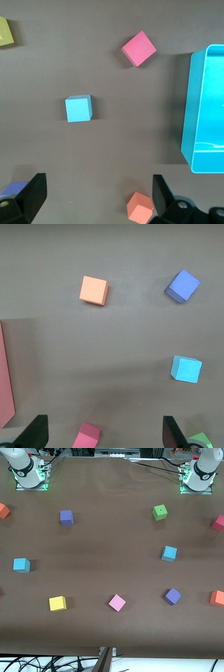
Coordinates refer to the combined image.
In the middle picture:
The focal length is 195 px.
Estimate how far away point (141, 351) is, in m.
0.58
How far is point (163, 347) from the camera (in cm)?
57.4
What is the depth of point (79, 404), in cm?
59.7
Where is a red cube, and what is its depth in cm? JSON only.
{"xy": [87, 439], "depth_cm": 54.3}
